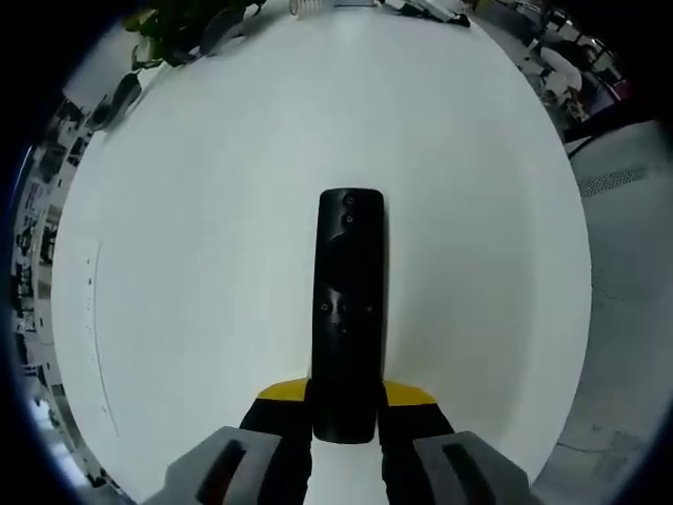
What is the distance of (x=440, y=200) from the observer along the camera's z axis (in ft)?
0.437

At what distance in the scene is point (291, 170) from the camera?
0.140 metres

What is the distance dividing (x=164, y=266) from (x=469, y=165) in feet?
0.835

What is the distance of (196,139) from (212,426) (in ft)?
0.854

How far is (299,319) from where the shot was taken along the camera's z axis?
129mm

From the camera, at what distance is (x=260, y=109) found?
0.493 feet

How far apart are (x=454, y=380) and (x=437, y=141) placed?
0.559 feet

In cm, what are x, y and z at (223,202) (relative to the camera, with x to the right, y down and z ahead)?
(-9.2, -5.0, 14.0)

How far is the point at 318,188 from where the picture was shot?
13.8 centimetres

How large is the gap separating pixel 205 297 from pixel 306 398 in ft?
0.336

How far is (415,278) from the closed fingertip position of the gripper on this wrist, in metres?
0.063

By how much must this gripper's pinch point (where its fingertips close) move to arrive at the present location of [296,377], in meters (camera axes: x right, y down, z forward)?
(-0.030, 0.017, 0.001)

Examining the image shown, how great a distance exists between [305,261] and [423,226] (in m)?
0.076

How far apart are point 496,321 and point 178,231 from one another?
0.248 meters

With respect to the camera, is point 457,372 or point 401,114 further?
point 401,114

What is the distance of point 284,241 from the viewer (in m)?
0.134

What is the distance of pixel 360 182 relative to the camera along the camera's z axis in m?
0.137

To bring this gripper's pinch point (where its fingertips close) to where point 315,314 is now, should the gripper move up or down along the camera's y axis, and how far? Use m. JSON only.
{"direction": "up", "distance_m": 0.029}

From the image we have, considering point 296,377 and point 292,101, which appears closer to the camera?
point 296,377

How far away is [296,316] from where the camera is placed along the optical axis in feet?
0.423

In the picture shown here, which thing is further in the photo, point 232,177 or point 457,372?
point 232,177

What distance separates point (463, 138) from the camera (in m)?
0.139

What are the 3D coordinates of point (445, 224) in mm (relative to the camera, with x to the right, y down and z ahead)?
(62, -29, 131)

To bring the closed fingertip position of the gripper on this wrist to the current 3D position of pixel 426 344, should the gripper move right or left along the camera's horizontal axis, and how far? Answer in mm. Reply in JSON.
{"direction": "right", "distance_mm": 50}

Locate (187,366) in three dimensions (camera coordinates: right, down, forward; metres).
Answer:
(-0.125, 0.076, 0.128)
